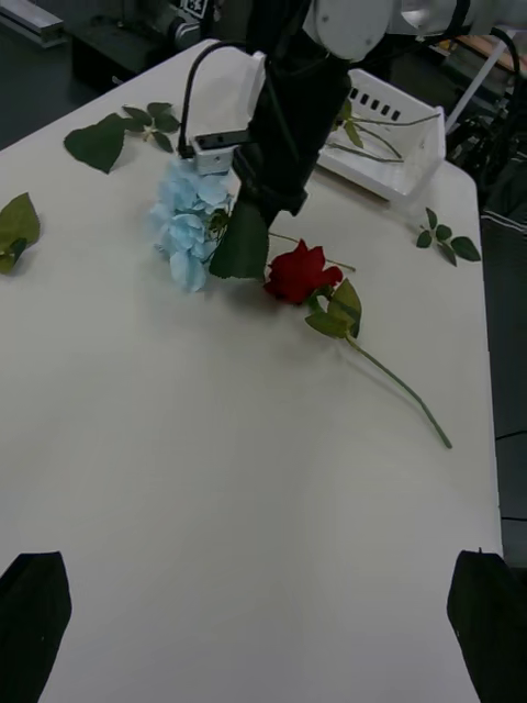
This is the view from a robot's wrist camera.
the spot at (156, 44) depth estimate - 213.7 centimetres
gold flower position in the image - Not in frame
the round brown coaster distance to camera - Not found
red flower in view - YES
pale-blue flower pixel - (187, 221)
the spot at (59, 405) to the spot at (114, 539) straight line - 12.6 centimetres
